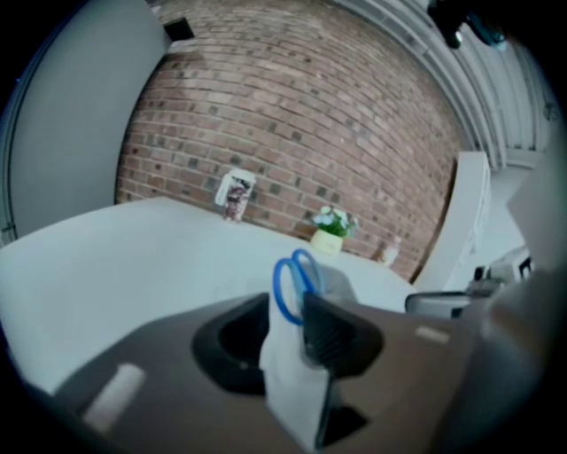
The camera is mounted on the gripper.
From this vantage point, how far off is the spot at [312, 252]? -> 47.2 centimetres
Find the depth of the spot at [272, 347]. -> 11.4 centimetres
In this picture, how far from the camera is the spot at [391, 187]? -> 58.7 centimetres
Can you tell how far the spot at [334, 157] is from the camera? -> 51.1 centimetres
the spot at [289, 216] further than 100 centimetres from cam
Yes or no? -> No
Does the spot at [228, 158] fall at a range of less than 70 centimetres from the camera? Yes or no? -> Yes
